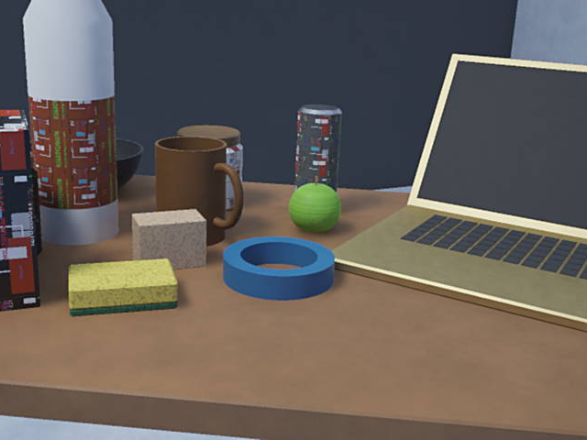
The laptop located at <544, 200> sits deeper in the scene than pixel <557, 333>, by 24.6 cm.
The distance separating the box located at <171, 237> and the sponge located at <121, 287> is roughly 10.6 cm.
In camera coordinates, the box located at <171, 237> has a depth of 72.8 cm.
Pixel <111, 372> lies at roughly 54.5 cm from the camera.
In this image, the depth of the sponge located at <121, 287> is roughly 63.4 cm.
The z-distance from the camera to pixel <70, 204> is 78.1 cm.
